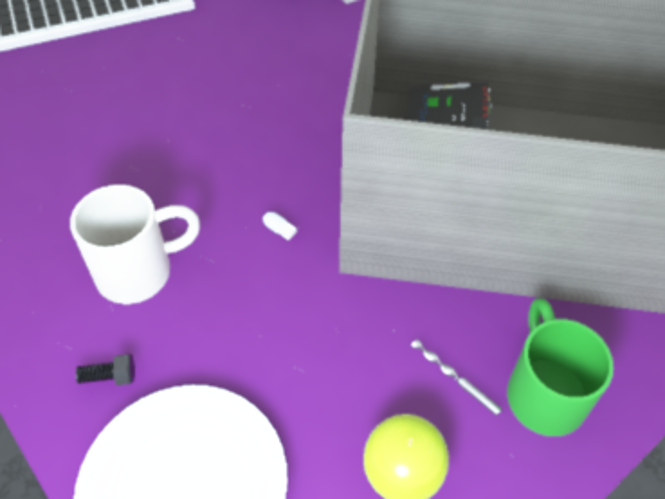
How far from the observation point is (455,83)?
861 millimetres

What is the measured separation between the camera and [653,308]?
0.72 m

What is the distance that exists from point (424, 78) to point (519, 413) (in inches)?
15.67

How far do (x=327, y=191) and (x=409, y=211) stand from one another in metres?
0.17

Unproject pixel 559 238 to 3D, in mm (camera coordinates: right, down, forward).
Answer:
(199, -10, 655)

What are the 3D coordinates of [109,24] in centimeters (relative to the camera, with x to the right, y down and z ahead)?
(-28.1, -28.5, 94.9)

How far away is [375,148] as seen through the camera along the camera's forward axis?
1.947 ft

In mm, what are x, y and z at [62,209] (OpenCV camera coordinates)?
(-278, -42, 794)

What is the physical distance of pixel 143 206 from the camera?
70.8 cm

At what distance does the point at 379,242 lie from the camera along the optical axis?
2.295 feet

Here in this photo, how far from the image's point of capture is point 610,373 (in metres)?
0.61

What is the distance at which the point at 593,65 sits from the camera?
0.81 m

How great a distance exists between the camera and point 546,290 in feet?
2.38

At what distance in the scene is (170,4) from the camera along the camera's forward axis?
3.150 ft
